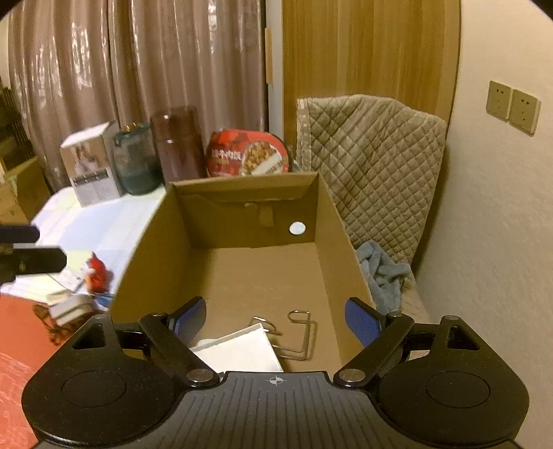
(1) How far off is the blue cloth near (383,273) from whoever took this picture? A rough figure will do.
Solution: 65cm.
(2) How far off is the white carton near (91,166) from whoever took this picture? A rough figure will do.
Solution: 50cm.
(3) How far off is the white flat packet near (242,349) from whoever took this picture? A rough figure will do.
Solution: 28cm.
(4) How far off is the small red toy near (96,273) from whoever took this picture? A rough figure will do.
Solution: 34cm.
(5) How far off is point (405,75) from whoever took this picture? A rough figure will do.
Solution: 51cm.
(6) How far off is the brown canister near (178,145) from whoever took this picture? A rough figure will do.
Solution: 50cm.
